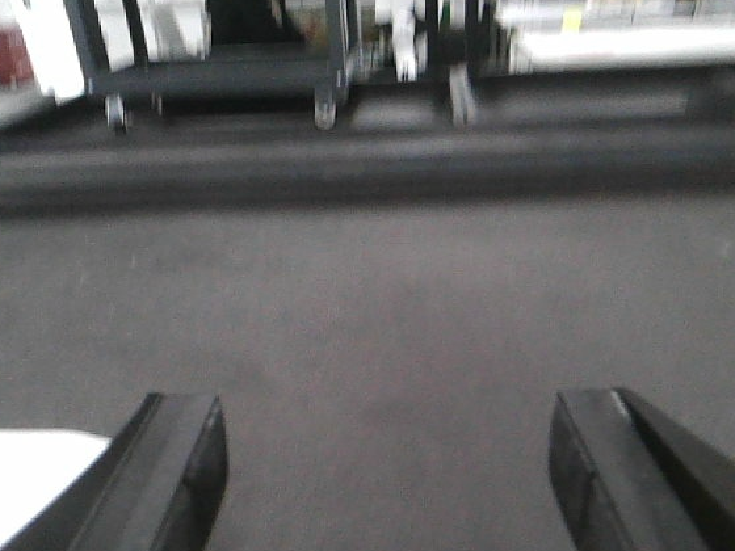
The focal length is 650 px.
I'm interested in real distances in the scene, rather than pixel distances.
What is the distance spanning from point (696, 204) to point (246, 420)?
0.652 metres

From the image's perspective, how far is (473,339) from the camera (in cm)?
62.0

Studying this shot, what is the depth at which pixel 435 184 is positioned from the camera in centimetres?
93.7

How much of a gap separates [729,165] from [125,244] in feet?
2.740

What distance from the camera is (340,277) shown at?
2.466 feet

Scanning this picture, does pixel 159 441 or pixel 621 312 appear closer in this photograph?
pixel 159 441

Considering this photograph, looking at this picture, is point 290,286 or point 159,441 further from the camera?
point 290,286

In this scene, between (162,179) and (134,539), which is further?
(162,179)

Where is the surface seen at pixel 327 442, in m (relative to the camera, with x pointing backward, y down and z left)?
(-0.517, 0.132, 0.031)

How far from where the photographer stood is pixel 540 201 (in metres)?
0.910

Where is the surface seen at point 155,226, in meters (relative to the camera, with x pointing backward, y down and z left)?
(-0.960, -0.073, 0.310)

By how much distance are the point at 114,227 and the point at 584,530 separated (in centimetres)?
97.2

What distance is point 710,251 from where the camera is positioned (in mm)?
736

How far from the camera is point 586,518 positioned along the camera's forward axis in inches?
3.78

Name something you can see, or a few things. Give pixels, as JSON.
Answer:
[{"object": "bin", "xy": [12, 488]}]

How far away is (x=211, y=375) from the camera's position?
2.008 feet

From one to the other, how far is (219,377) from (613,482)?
21.55 inches

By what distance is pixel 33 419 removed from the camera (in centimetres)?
59.3
